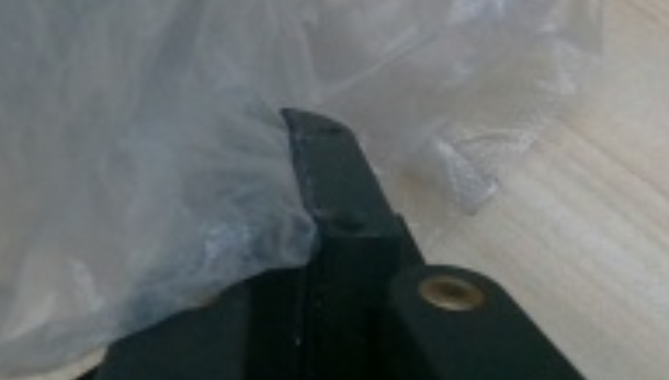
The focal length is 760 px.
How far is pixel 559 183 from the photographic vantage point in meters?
0.15

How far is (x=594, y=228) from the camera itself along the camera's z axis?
0.15 m

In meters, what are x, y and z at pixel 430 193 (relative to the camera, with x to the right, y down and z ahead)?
(0.016, 0.000, 0.137)

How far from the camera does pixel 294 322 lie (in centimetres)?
8.2

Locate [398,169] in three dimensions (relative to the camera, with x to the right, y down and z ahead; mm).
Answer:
(11, -4, 140)

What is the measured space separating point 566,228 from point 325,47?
55 millimetres

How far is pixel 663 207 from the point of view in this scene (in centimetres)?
15.0

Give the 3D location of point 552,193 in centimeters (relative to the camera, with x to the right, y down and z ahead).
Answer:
(3.9, 0.0, 14.9)

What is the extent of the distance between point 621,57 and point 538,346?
10.3 cm

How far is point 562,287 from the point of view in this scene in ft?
0.47

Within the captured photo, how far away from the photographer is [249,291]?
77mm

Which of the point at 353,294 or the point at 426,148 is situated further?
the point at 426,148

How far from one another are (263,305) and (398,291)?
0.01 metres

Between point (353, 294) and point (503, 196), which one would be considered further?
point (503, 196)

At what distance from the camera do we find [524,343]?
0.07 m

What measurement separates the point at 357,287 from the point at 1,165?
9.3 cm

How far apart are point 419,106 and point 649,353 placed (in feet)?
0.19

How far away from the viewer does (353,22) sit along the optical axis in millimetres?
149

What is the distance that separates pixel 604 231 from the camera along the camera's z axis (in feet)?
0.48
